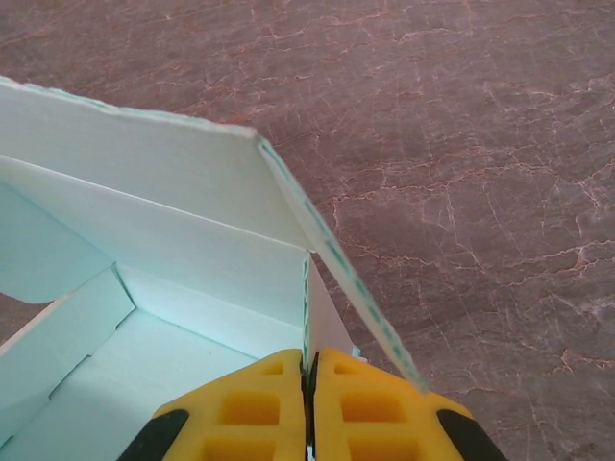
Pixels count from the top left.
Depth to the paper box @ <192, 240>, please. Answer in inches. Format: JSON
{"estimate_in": 5.2}
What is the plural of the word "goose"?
The plural of "goose" is "geese".
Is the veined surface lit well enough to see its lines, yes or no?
Yes
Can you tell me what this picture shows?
Yellow gripper fingers are at the edge of an open, pale box that sits on a dark, veined surface.
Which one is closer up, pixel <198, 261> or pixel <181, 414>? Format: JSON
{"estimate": "pixel <181, 414>"}
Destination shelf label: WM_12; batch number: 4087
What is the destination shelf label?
The destination shelf label is WM_12.
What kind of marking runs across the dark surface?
It has thin, irregular vein-like lines in a lighter, reddish-brown colour.
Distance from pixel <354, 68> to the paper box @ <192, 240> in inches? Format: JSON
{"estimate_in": 9.2}
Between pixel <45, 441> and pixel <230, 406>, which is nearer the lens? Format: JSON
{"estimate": "pixel <230, 406>"}
